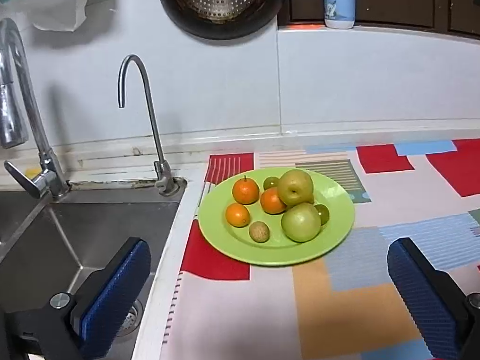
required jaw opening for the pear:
5.0 cm
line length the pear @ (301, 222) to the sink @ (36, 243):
47.6 cm
